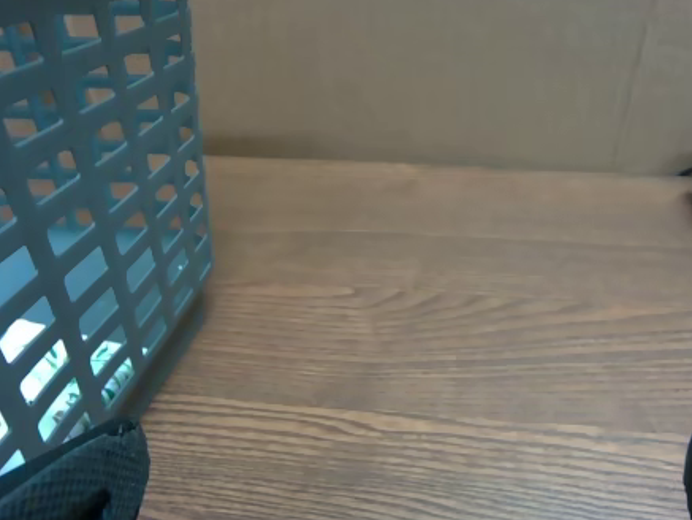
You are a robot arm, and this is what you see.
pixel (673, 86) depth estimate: 51 cm
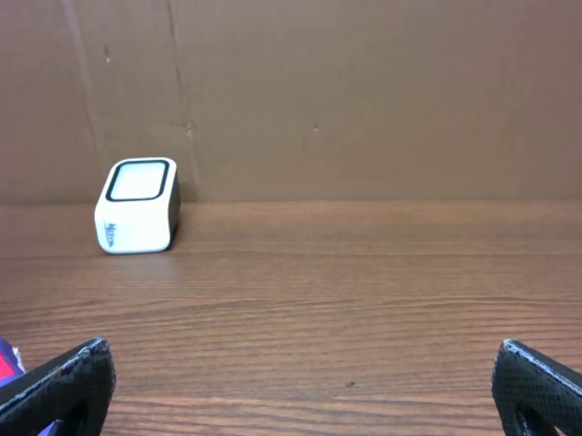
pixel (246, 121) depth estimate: 60 cm
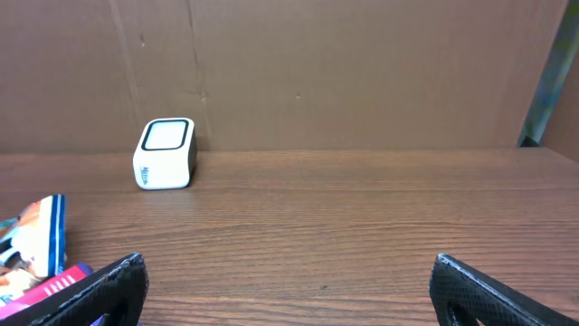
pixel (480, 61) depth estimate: 56 cm
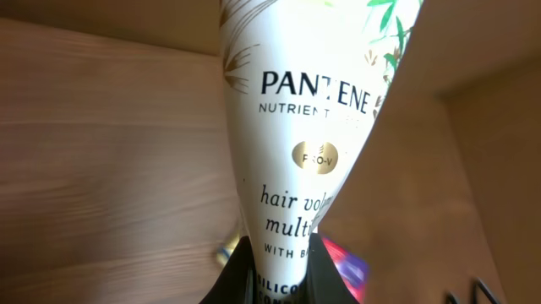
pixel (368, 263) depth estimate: 64 cm
